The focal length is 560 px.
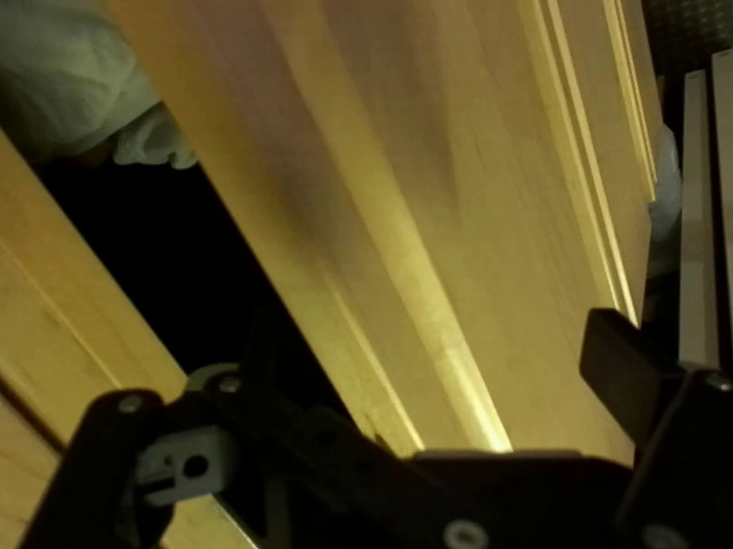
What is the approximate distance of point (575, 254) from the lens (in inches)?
12.66

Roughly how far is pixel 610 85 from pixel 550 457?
45.4 centimetres

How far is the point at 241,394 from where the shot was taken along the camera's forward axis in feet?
0.361

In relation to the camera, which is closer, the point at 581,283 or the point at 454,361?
the point at 454,361

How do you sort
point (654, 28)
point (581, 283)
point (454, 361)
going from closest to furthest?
point (454, 361)
point (581, 283)
point (654, 28)

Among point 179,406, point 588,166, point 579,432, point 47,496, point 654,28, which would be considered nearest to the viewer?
point 47,496

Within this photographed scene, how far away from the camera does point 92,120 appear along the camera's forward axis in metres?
0.237

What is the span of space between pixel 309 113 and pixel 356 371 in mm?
65

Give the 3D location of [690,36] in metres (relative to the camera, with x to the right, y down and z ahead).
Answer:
(0.639, -0.471, 1.156)

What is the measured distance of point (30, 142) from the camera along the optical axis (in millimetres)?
241

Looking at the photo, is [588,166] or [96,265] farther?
[588,166]

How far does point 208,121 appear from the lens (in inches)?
4.45

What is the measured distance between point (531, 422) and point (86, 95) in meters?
0.227

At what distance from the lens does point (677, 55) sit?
118.2 cm

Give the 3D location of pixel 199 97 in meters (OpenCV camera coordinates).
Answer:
(-0.033, -0.035, 0.110)

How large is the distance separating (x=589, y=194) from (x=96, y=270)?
0.309 metres

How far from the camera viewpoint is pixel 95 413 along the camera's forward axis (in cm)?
10.1

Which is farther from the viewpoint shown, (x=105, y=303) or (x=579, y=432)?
(x=579, y=432)

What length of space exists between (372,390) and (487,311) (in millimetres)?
74

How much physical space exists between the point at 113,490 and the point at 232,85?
7.7 cm

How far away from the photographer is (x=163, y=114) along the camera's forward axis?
9.79 inches

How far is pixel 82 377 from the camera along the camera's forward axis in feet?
0.480

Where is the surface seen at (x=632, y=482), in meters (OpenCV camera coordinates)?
(0.038, 0.030, 0.083)
